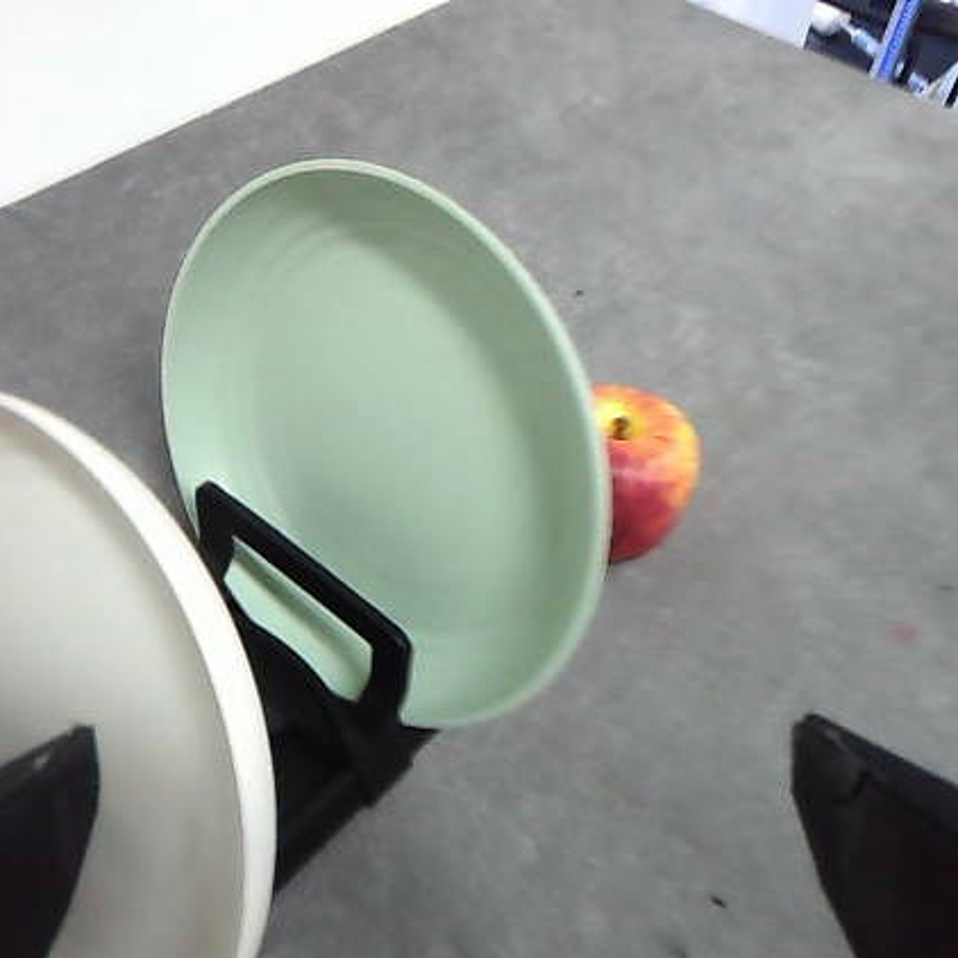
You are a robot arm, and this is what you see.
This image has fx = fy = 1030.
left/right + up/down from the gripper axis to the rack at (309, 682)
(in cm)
left 5.3 cm / down 11.6 cm
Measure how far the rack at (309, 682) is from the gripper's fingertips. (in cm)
~27.1 cm
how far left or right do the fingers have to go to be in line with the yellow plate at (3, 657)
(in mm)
left 137 mm
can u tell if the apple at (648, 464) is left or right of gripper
right
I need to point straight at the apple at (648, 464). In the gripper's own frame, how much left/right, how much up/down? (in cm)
right 8.5 cm / down 4.8 cm
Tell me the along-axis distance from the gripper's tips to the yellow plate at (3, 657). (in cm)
~17.3 cm
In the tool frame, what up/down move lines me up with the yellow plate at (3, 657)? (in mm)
down 72 mm
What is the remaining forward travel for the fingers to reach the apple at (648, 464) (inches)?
~12.0 in
